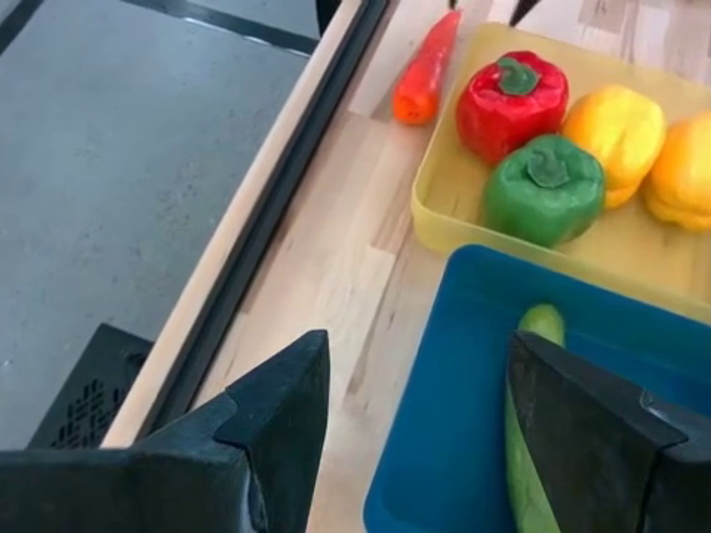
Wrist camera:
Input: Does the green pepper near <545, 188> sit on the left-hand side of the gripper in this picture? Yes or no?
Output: no
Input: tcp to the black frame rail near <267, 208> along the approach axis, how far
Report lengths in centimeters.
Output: The black frame rail near <267, 208> is 27.3cm ahead.
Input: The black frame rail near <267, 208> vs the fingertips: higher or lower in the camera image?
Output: The black frame rail near <267, 208> is higher in the camera image.
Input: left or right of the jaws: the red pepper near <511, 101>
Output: Hmm, right.
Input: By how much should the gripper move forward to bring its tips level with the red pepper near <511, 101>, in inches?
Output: Something like 11.0in.
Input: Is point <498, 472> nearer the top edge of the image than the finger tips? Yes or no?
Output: No.
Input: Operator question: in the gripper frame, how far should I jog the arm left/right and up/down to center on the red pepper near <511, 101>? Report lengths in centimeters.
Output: The sideways and vertical offset from the gripper's axis to the red pepper near <511, 101> is 9.0cm to the right and 5.3cm up.
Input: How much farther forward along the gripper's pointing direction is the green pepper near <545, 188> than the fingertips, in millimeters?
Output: 229mm or so.
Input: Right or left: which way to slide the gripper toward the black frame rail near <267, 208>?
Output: I'm going with left.
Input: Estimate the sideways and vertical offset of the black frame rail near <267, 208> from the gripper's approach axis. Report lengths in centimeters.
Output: It's 9.5cm to the left and 2.6cm down in the gripper's frame.
